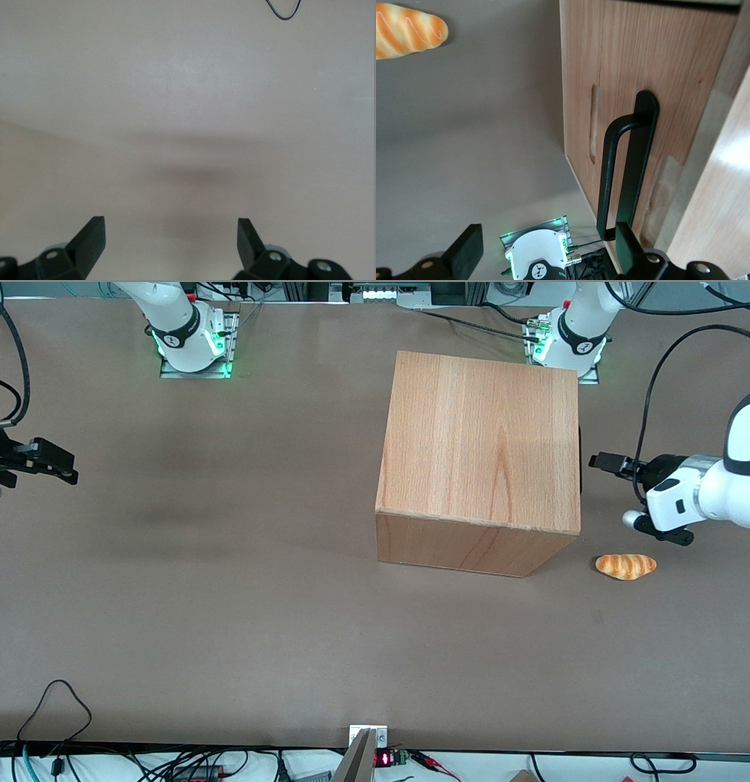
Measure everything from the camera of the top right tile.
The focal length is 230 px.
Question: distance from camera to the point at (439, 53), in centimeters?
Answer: 34.7 centimeters

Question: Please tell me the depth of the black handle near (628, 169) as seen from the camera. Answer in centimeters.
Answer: 22.6 centimeters

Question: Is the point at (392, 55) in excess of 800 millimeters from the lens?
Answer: no

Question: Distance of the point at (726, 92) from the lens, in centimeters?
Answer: 11.0 centimeters

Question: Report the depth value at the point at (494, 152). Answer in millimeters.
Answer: 473 millimeters

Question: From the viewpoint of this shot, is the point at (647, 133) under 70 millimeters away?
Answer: no

